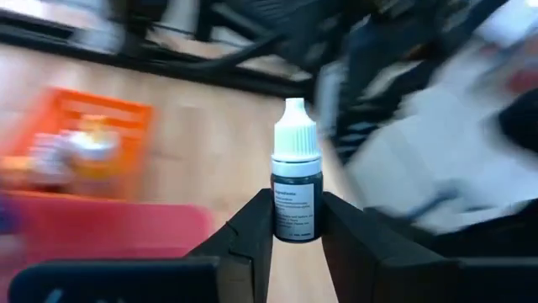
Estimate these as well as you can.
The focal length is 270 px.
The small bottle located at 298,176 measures 0.016 m across.
